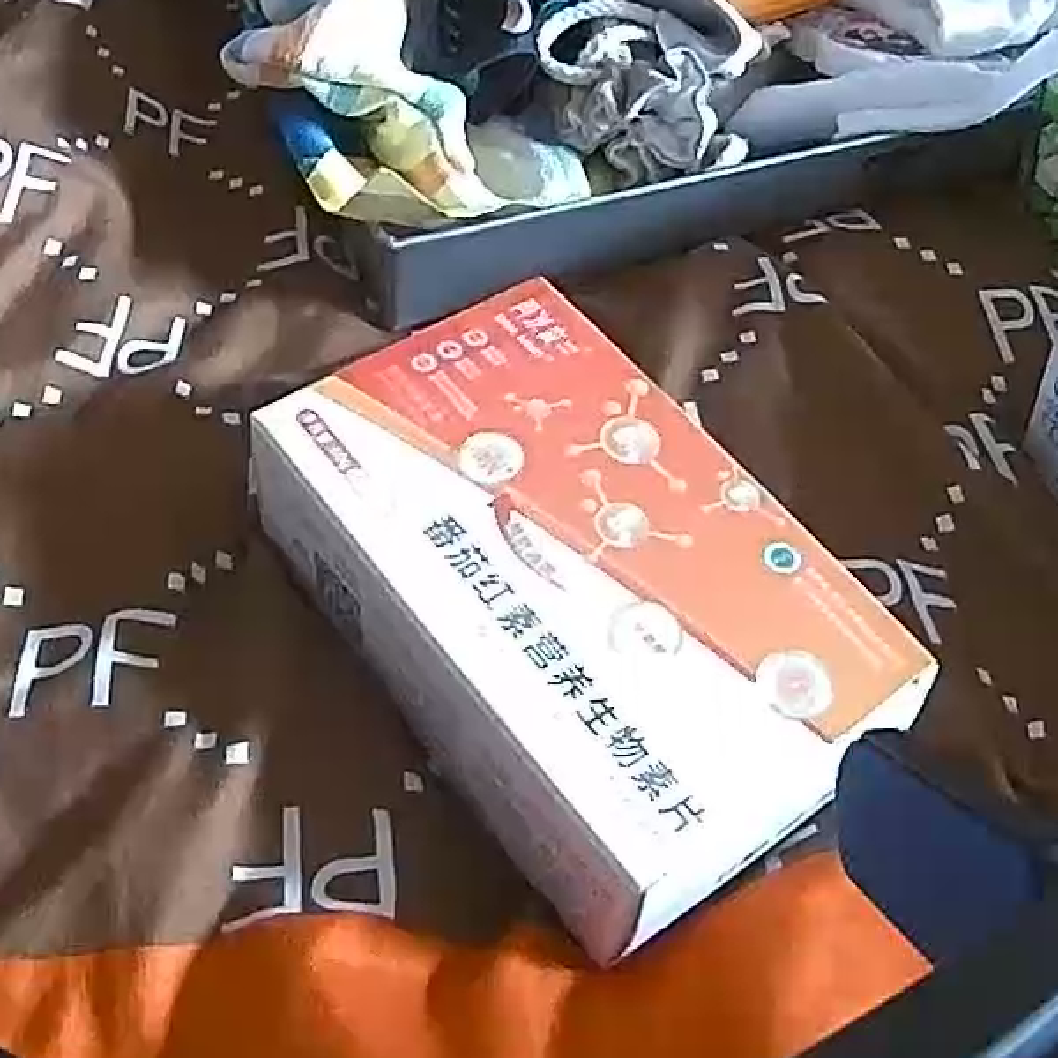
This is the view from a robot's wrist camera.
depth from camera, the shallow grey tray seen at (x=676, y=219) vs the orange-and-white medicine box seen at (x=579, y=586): farther
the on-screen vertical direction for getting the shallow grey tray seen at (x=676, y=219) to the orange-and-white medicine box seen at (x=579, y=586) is down
